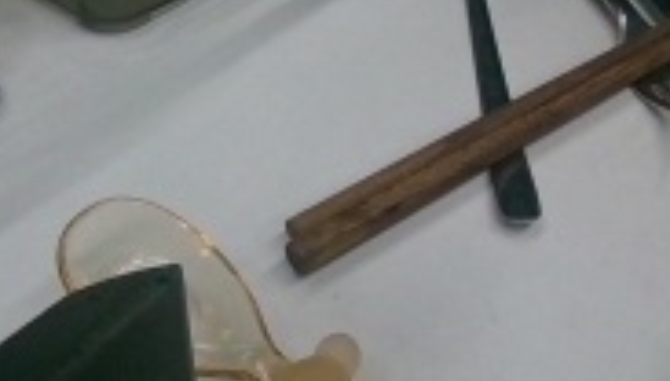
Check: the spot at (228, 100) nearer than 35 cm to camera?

yes

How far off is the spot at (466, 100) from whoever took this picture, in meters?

approximately 0.215 m

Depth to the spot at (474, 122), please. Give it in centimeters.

approximately 20.0 cm

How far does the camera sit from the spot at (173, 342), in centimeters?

approximately 8.6 cm

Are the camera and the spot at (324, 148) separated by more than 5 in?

yes

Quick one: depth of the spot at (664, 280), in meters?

approximately 0.172 m

